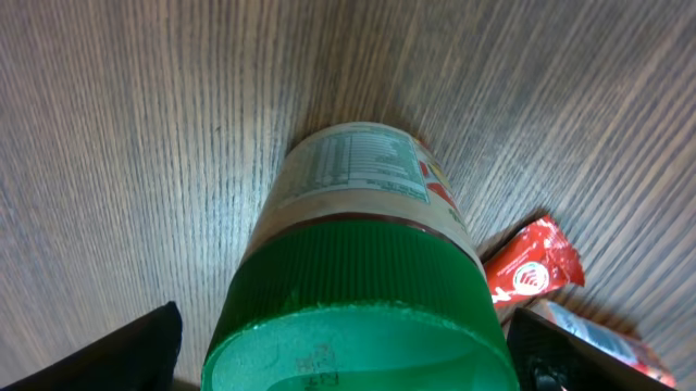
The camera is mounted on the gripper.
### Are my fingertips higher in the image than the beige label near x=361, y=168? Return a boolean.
False.

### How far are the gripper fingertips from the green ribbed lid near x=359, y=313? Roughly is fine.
The fingertips are 0.04m from the green ribbed lid near x=359, y=313.

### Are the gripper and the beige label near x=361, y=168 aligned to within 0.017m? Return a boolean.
False

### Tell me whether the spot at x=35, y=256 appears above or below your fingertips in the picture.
The spot at x=35, y=256 appears above the fingertips in the picture.

